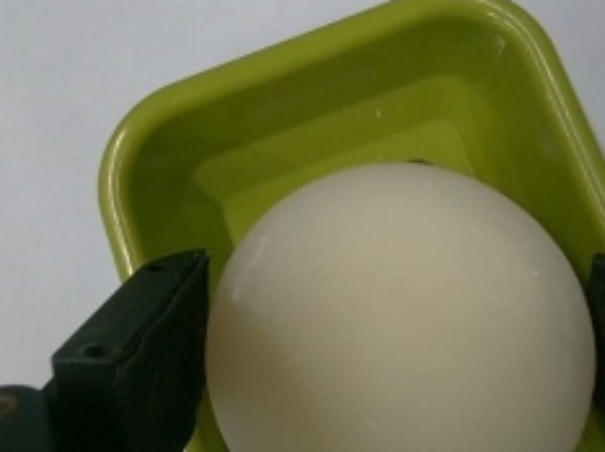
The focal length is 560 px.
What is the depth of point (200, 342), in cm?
8.4
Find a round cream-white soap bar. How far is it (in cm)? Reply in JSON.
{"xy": [399, 357], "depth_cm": 7.5}
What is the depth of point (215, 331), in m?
0.084
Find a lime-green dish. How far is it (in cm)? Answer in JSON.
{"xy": [427, 81], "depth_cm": 12.5}
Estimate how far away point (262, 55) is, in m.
0.110
